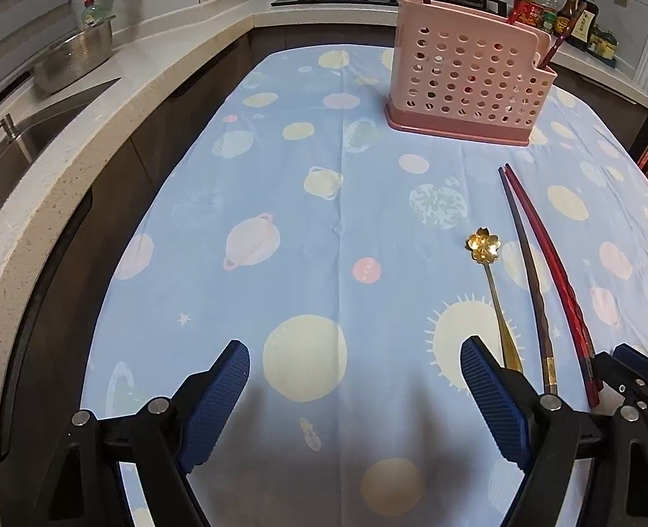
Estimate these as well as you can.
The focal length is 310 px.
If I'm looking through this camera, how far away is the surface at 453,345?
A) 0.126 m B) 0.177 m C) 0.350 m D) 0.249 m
B) 0.177 m
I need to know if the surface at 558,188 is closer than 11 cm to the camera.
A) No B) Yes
A) No
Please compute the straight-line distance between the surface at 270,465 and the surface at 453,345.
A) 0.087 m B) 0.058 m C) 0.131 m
C) 0.131 m
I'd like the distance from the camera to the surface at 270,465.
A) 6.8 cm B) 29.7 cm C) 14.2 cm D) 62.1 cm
C) 14.2 cm
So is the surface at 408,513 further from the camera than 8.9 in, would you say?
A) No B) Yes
A) No
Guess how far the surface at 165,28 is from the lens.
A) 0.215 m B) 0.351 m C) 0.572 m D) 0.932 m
C) 0.572 m
